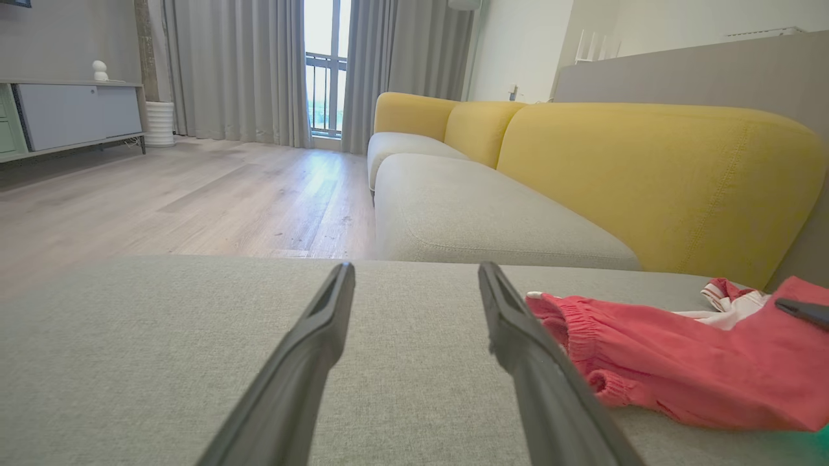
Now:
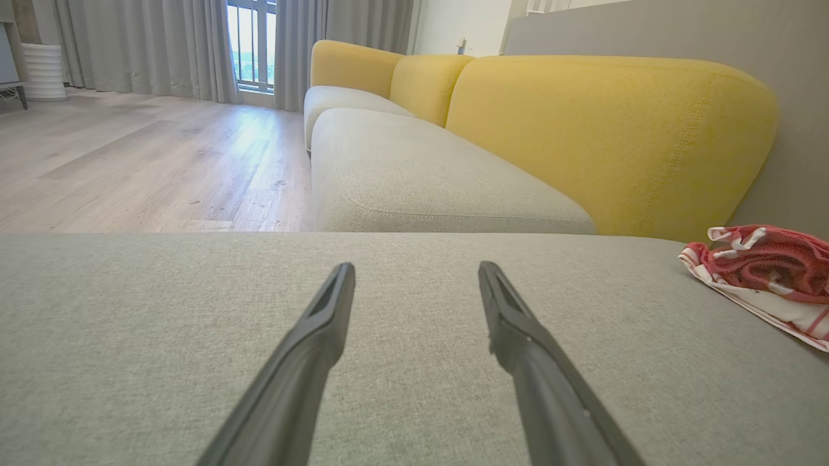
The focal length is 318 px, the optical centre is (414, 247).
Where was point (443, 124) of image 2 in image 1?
[494, 166]
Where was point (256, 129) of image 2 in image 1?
[326, 171]
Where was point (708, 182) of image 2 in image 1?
[754, 223]
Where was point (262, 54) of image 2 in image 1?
[333, 105]
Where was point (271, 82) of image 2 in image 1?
[339, 129]
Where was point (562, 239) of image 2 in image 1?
[596, 273]
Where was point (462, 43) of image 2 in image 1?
[514, 89]
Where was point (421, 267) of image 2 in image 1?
[472, 289]
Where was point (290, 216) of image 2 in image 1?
[355, 248]
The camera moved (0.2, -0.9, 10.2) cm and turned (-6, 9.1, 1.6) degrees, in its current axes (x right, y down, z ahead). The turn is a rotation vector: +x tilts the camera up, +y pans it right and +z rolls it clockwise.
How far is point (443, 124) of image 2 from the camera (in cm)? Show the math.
Same point in image 1: (494, 166)
Lens distortion: small
Corrected for the turn = (494, 166) rotated by (6, -9.1, -1.6) degrees = (441, 131)
Parallax in y = 131 - 124 = 7 px, too small to triangulate
Depth by eye ≈ 159.3 cm
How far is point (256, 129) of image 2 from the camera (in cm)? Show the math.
Same point in image 1: (326, 171)
Lens distortion: small
Corrected for the turn = (326, 171) rotated by (6, -9.1, -1.6) degrees = (262, 132)
Parallax in x = 262 - 256 = 6 px, too small to triangulate
Depth by eye ≈ 223.0 cm
